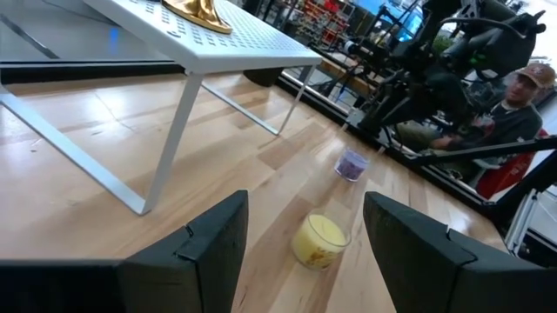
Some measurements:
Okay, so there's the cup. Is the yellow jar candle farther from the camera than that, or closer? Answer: Closer.
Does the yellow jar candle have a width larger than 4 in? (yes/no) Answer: No.
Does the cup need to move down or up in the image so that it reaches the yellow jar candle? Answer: Down.
